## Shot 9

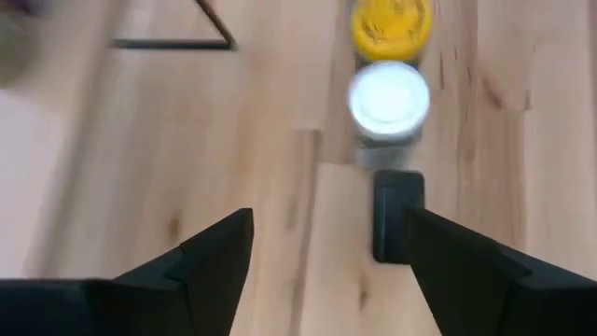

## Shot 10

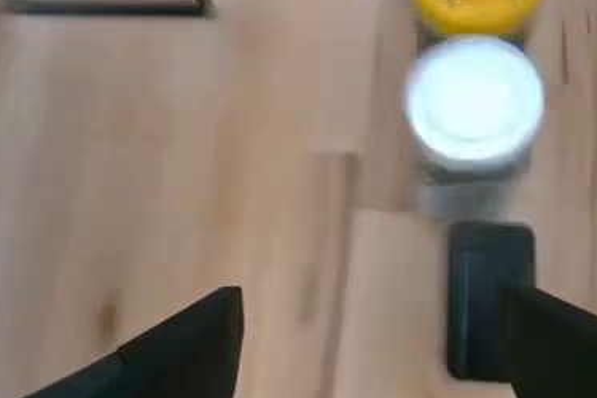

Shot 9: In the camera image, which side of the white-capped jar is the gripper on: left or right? Left.
